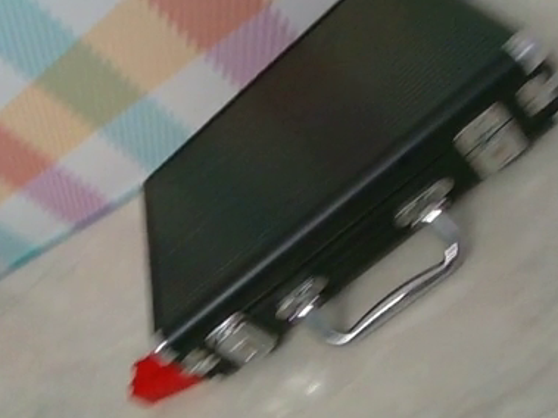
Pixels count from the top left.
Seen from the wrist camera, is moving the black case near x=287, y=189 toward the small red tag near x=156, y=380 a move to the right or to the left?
Left.
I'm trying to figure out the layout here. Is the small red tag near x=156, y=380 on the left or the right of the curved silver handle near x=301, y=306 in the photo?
Left.
